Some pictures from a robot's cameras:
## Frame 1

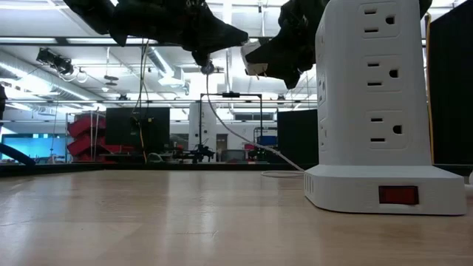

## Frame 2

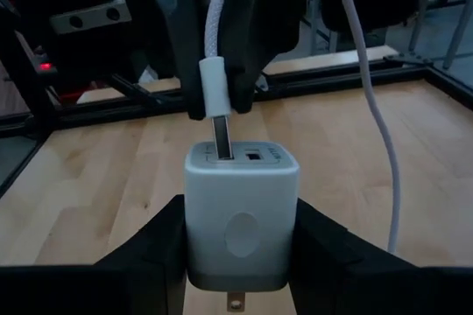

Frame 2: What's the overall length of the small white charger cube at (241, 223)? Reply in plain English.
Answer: Around 4.5 cm, longest side.
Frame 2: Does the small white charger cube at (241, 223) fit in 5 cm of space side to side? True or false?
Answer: True.
